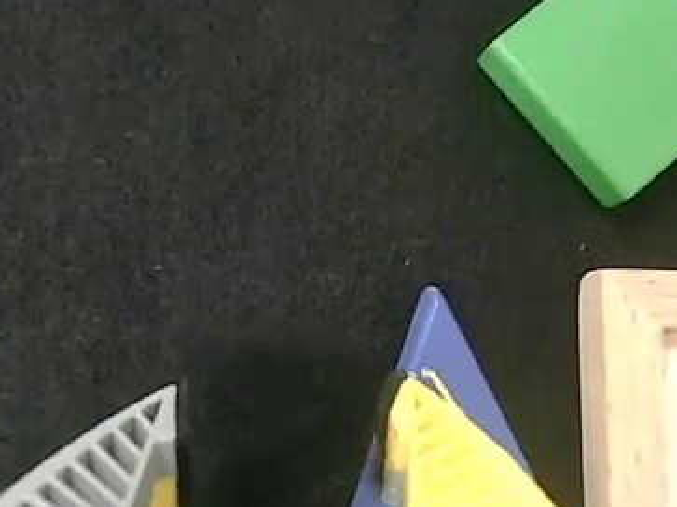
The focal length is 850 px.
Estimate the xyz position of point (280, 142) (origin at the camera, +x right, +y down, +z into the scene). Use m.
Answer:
(-0.010, -0.019, 0.147)

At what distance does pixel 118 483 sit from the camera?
0.10 m

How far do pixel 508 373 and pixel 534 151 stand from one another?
0.127 ft

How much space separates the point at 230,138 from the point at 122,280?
1.21 inches

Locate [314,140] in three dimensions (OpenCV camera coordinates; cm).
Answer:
(-0.4, -2.0, 14.8)

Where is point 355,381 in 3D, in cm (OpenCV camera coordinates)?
(0.3, 2.1, 14.3)

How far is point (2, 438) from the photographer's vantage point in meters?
0.13

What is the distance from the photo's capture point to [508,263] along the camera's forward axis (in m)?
0.15

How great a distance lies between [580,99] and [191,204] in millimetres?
67

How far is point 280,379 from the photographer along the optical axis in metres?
0.14

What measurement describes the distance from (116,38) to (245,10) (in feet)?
0.08

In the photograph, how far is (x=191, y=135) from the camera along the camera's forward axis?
145 millimetres

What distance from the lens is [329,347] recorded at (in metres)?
0.14

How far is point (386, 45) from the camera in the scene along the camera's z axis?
6.01 inches

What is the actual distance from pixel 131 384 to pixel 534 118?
3.22 inches

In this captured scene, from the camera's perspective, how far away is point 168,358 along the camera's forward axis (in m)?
0.14

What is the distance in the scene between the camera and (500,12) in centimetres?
15.7

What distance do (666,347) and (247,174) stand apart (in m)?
0.08
